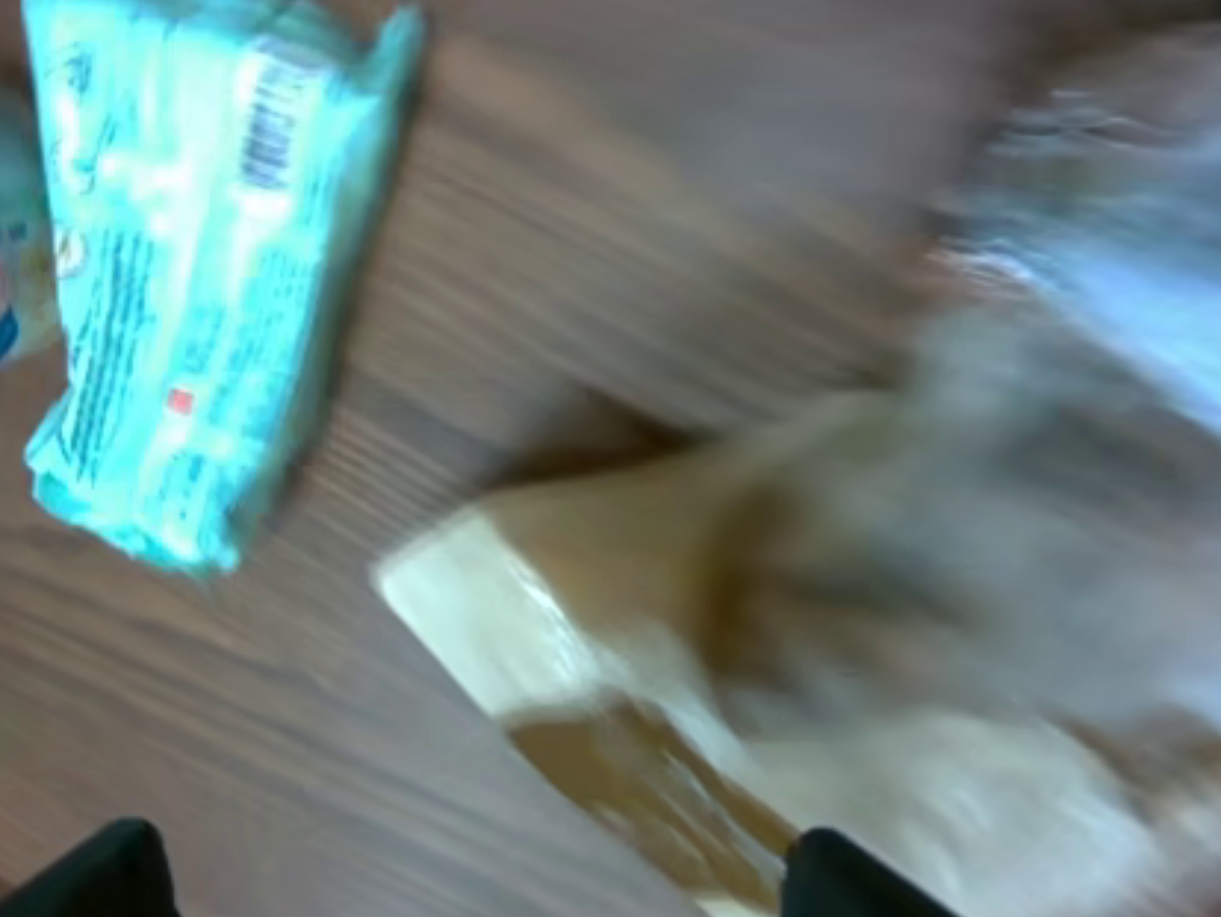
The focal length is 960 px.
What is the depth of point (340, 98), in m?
0.16
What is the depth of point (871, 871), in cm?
7.9
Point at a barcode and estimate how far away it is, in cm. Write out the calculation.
Location: (287, 78)
Edge pixels: (257, 187), (291, 62)
Size in the image = sqrt((291 - 257)^2 + (187 - 62)^2) = 130 px
Real size ≈ 2.1 cm
Distance from the camera = focal length * real size / size in the image = 960 * 2.1 / 130 = 15.5 cm
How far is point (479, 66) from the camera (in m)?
0.17
